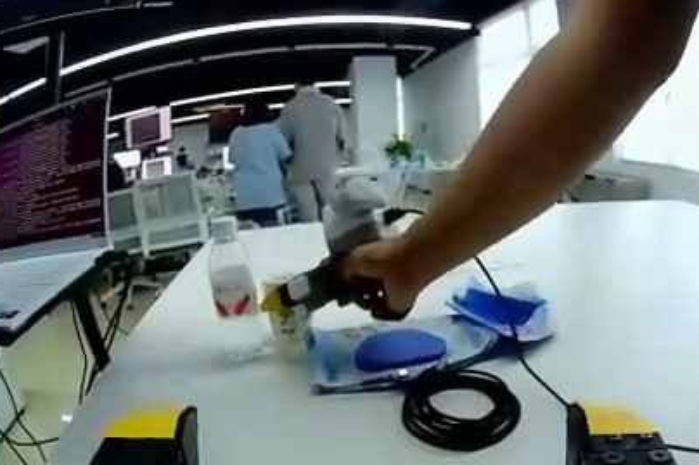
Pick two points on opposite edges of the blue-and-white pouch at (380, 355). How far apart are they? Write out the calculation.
Physical size ~ 21.5 cm
Opposite edges: (312, 362), (494, 344)
Size in pixels = sqrt((494 - 312)**2 + (362 - 344)**2) = 183 px
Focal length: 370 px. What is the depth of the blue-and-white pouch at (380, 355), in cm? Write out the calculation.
Distance from the camera = focal length * physical size / size in pixels = 370 * 21.5 / 183 = 43.5 cm
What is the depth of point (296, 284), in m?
0.40
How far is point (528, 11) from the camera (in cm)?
307.9
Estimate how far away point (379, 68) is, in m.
5.62
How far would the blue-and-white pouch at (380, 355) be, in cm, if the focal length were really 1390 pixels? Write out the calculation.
Distance from the camera = focal length * physical size / size in pixels = 1390 * 21.5 / 183 = 163.3 cm
